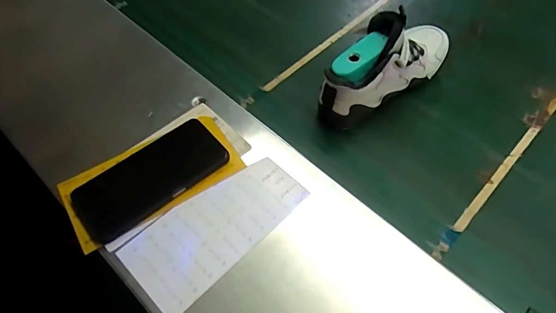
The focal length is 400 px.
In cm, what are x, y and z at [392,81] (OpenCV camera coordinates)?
(14.1, -9.2, 48.8)

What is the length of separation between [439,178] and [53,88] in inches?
38.31

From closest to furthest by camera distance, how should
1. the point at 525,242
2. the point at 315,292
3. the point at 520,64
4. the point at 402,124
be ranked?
the point at 315,292 → the point at 525,242 → the point at 402,124 → the point at 520,64

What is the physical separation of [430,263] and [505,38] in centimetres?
41.0

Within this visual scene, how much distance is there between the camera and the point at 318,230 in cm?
41.9

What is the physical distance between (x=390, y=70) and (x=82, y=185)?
0.376m

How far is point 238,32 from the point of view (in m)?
0.715

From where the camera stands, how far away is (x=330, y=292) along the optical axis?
1.268ft

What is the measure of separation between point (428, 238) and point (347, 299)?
12.7 cm

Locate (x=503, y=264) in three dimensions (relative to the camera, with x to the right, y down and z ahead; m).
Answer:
(0.243, 0.116, 0.425)

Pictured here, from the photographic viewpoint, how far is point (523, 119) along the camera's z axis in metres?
0.532

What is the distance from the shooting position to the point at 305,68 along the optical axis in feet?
1.933

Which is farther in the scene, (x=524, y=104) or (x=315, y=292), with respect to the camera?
(x=524, y=104)

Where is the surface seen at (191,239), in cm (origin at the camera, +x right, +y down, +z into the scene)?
(-9.0, 8.5, 40.8)

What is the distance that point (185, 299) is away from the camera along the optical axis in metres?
0.381

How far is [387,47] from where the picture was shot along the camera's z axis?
453 millimetres

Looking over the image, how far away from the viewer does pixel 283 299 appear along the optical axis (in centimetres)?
38.3

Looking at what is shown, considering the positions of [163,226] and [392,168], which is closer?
[163,226]

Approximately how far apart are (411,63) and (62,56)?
852mm

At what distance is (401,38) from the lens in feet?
1.490

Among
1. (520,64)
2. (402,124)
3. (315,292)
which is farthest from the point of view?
(520,64)

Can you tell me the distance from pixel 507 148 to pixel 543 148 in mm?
46

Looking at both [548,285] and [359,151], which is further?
[359,151]
